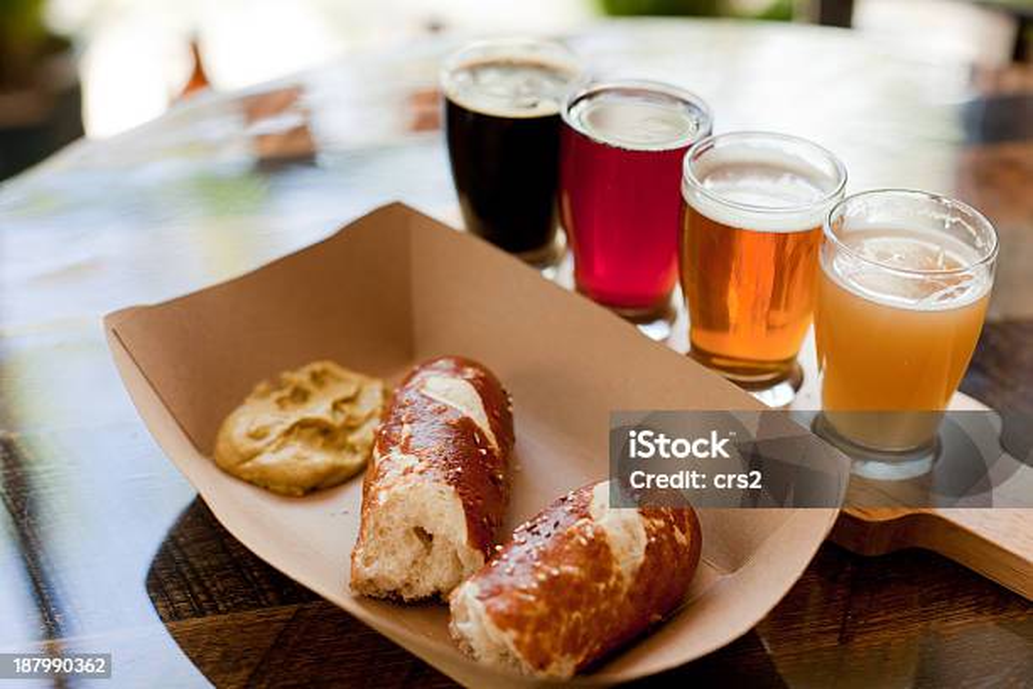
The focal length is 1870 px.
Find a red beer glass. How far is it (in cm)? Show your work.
Pixel: (628, 193)
Edges: (625, 314), (628, 81)
Size in the image = √((628 - 625)² + (314 - 81)²) = 233 px
Physical size ≈ 9.0 cm
Depth = focal length · physical size / size in the image = 1870 · 9.0 / 233 = 72.2 cm
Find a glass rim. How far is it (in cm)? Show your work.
Pixel: (917, 196)
Edges: (824, 222), (998, 238)
Size in the image = √((998 - 824)² + (238 - 222)²) = 175 px
Physical size ≈ 5.9 cm
Depth = focal length · physical size / size in the image = 1870 · 5.9 / 175 = 63.0 cm
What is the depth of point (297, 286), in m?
0.732
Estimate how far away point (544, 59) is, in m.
0.777
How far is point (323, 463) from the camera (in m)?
0.665
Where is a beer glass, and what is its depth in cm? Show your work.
Pixel: (897, 320)
Edges: (873, 475), (917, 191)
Size in the image = √((917 - 873)² + (475 - 191)²) = 287 px
Physical size ≈ 10.0 cm
Depth = focal length · physical size / size in the image = 1870 · 10.0 / 287 = 65.2 cm
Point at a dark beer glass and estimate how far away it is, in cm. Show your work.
Pixel: (508, 141)
Edges: (503, 41), (513, 252)
Size in the image = √((513 - 503)² + (252 - 41)²) = 211 px
Physical size ≈ 8.6 cm
Depth = focal length · physical size / size in the image = 1870 · 8.6 / 211 = 76.2 cm
